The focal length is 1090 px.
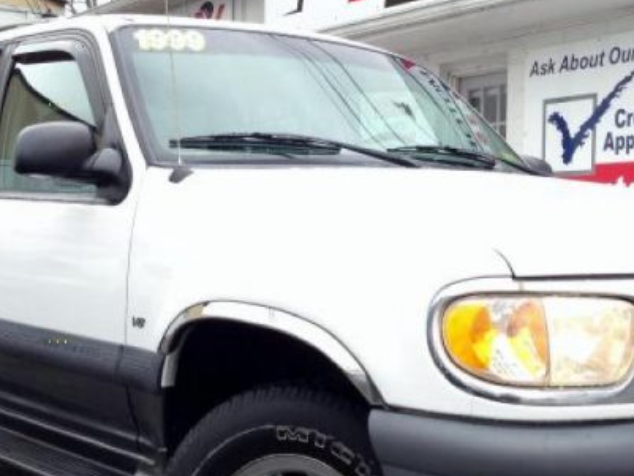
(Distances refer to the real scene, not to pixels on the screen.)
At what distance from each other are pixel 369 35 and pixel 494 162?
6.54 m

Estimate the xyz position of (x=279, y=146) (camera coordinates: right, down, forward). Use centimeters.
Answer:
(-12, -30, 361)

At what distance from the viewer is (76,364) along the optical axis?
11.9 feet

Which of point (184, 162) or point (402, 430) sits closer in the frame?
point (402, 430)

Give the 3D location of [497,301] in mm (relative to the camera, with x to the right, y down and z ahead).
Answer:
(417, 146, 2497)

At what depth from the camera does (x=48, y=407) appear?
3.91m

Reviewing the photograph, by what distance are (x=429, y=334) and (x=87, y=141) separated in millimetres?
1446

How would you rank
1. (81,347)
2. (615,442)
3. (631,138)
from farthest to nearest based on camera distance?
(631,138) > (81,347) > (615,442)

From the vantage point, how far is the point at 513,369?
8.11ft

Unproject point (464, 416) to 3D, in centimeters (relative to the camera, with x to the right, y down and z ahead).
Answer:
(34, 41, 246)

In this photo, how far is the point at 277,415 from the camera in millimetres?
2873

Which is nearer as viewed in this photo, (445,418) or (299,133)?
(445,418)

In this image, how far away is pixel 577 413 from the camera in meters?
2.43

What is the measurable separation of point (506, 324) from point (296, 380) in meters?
0.75

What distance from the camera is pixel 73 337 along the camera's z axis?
143 inches

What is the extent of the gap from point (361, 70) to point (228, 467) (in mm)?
1884

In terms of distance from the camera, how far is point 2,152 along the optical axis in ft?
14.1

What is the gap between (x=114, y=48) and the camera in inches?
150

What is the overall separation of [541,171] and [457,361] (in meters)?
2.05

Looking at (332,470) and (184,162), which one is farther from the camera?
(184,162)

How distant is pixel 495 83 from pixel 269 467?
7.76 m

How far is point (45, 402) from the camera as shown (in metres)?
3.93

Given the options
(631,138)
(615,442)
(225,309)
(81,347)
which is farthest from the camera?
(631,138)
